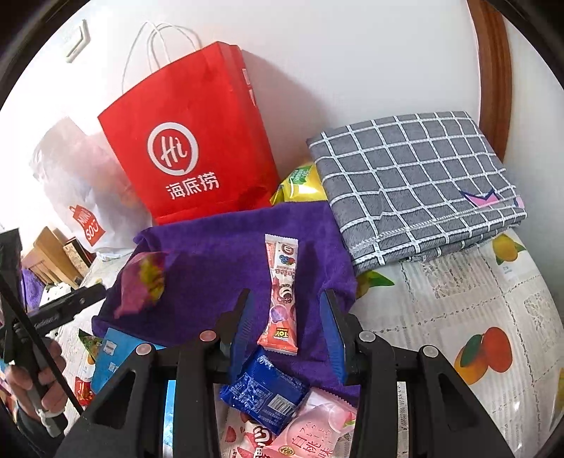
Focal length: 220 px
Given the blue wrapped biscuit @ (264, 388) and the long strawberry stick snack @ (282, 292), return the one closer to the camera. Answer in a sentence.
When the blue wrapped biscuit @ (264, 388) and the long strawberry stick snack @ (282, 292) are compared by distance to the camera, the closer is the blue wrapped biscuit.

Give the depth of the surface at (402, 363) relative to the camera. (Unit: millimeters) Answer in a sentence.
Looking through the camera, the surface at (402, 363) is about 64 millimeters away.

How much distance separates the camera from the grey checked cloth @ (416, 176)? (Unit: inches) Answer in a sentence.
Measured from the camera, the grey checked cloth @ (416, 176) is 10.1 inches away.

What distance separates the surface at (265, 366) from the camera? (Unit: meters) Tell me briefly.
The depth of the surface at (265, 366) is 0.135 meters.

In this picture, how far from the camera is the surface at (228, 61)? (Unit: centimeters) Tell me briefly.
The surface at (228, 61) sits 18.8 centimeters from the camera.

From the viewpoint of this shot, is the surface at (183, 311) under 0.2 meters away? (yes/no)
No

